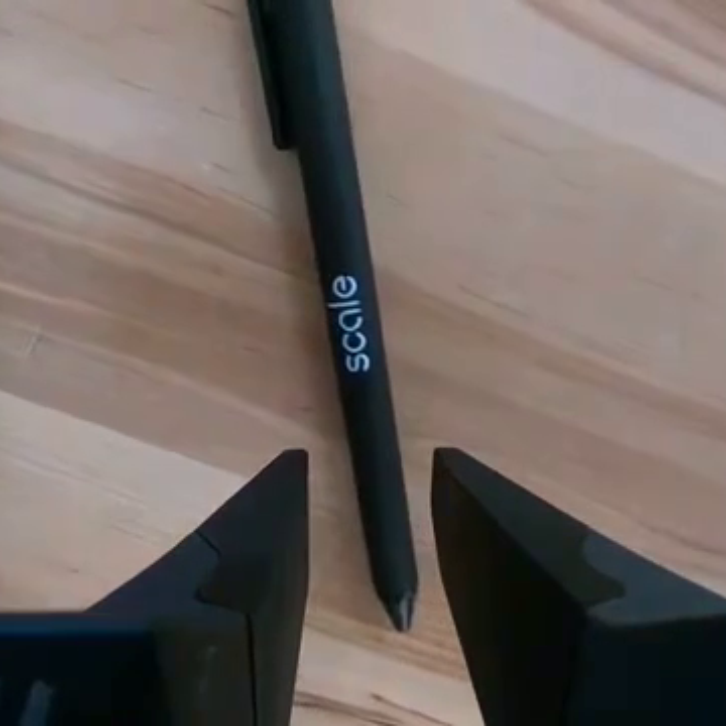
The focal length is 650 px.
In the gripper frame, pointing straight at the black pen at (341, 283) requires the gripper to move up.
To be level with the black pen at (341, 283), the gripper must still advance 0.020 m.
